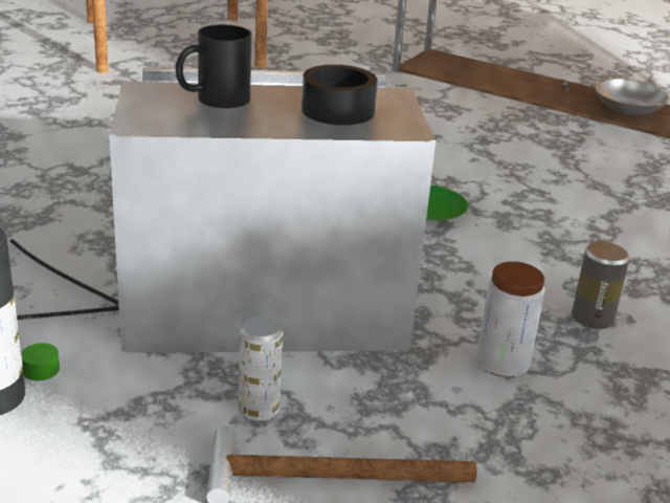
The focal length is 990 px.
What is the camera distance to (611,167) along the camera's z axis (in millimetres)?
2040

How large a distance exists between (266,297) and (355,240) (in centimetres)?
14.8

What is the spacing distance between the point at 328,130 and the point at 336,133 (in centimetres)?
1.4

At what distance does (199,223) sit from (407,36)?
5.153ft

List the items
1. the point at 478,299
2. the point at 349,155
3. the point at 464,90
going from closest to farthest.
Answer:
the point at 349,155 < the point at 478,299 < the point at 464,90

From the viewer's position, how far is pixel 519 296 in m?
1.322

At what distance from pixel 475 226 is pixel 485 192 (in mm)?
147

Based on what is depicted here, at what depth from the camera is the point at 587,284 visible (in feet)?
4.860

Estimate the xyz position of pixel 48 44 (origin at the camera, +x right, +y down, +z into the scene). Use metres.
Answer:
(-0.718, -0.518, 2.473)

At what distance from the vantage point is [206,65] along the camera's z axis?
1298 mm

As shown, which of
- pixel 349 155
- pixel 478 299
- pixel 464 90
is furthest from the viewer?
pixel 464 90

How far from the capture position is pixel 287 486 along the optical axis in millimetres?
1177

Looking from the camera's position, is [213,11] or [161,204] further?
[213,11]

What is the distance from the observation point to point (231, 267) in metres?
1.333

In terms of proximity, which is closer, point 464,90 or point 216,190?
point 216,190

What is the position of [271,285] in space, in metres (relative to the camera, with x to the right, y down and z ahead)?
(-0.087, 0.047, 1.354)

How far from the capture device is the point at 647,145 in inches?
84.77

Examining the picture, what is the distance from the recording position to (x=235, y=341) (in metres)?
1.394

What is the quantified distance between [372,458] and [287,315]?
27.0 centimetres

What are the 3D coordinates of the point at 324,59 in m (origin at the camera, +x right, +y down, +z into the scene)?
(-0.028, -0.488, 2.507)

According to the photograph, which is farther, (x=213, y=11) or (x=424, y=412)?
(x=213, y=11)

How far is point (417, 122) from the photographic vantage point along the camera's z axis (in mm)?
1322

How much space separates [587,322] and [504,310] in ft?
0.766
